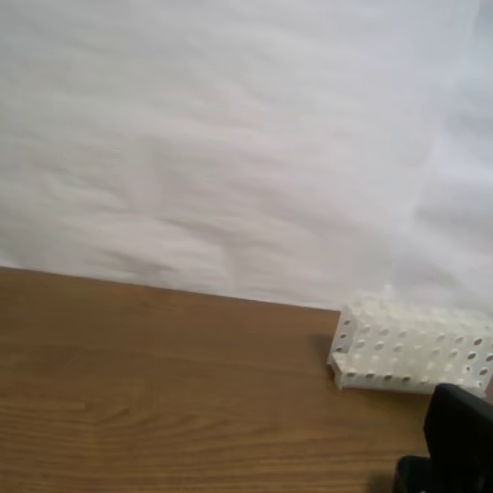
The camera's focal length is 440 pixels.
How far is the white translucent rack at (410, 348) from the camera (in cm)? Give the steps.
Physical size ≈ 10.0 cm
Opposite edges: (413, 392), (425, 307)
Size in the image = √((425 − 413)² + (392 − 307)²) = 86 px
Distance = focal length × physical size / size in the image = 440 × 10.0 / 86 = 51.2 cm
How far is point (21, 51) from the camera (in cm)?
54.5
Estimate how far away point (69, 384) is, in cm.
45.1
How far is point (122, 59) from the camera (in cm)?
54.7
